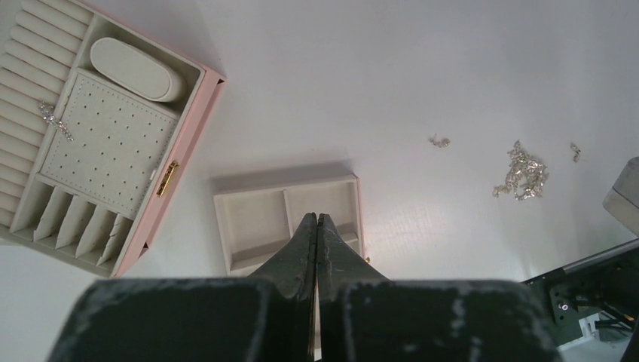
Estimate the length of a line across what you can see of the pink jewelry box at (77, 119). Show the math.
Actual size ≈ 22.5 cm
Edges: (21, 245), (121, 24)
Size in pixels = √((121 - 21)² + (245 - 24)²) = 243 px
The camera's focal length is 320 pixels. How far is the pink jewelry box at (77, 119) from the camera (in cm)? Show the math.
Distance = focal length · actual size / size in pixels = 320 · 22.5 / 243 = 29.6 cm
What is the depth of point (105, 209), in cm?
31.0
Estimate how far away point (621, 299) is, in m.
0.427
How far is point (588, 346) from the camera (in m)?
0.489
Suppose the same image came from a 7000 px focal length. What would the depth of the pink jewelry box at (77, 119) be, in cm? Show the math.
Distance = focal length · actual size / size in pixels = 7000 · 22.5 / 243 = 648.1 cm
